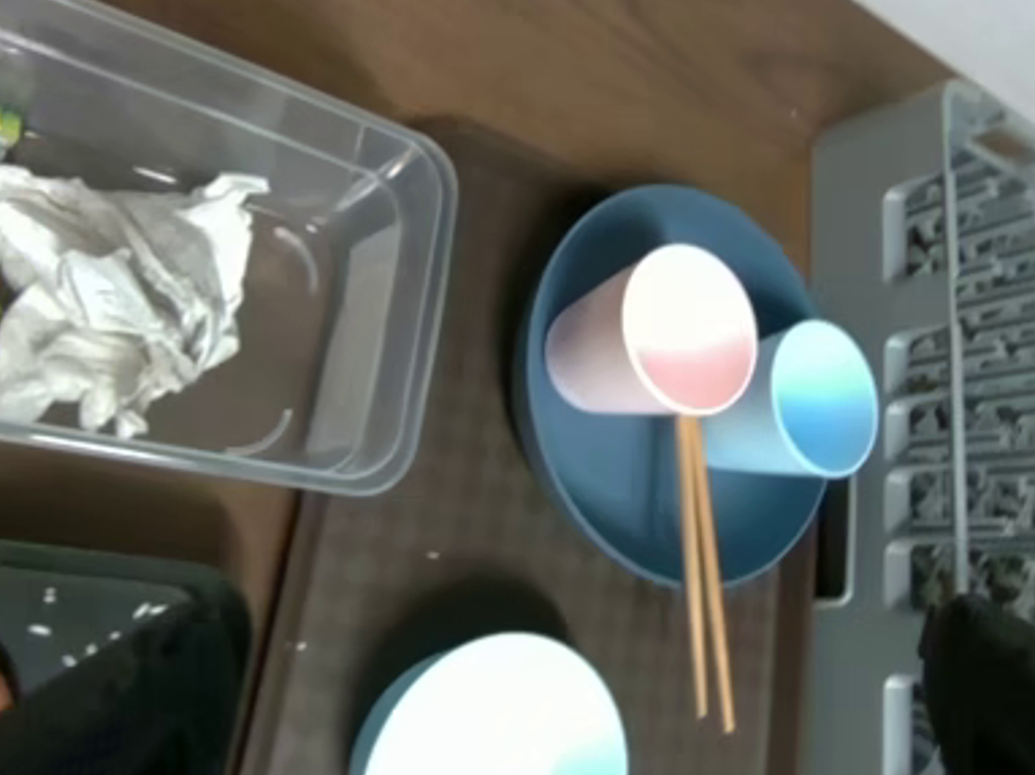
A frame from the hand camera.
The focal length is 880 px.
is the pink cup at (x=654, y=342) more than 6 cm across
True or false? True
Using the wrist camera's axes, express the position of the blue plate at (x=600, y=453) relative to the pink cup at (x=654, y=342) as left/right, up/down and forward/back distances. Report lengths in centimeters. left: 2.2, down: 5.8, forward: 6.2
